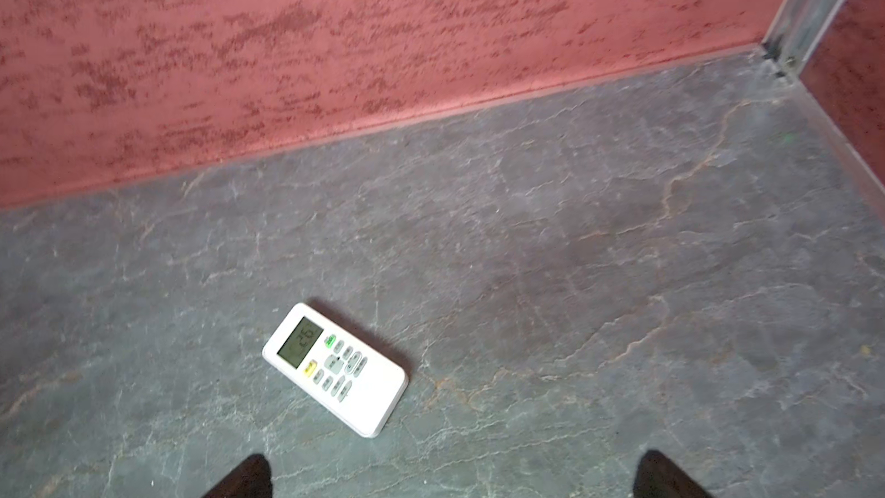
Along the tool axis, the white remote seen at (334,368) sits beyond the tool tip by 7.1in.
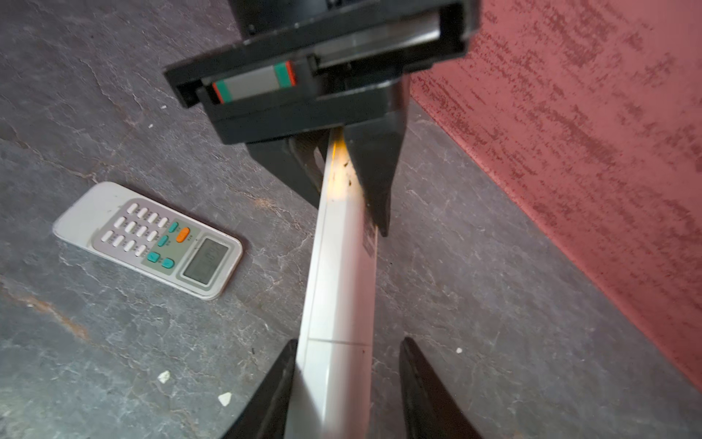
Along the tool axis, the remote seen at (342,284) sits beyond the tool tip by 0.4in.
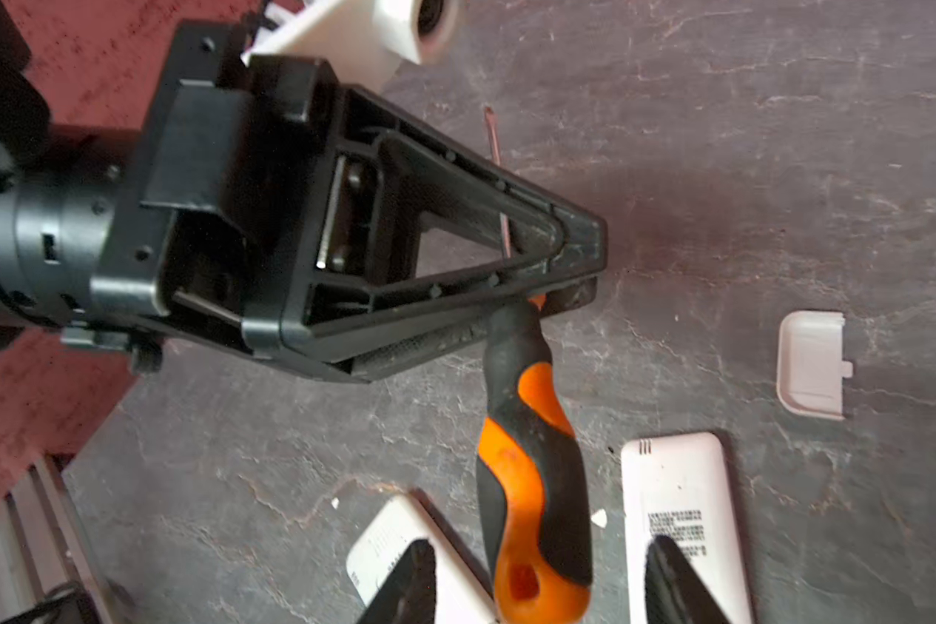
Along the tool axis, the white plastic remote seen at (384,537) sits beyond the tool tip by 5.8in.
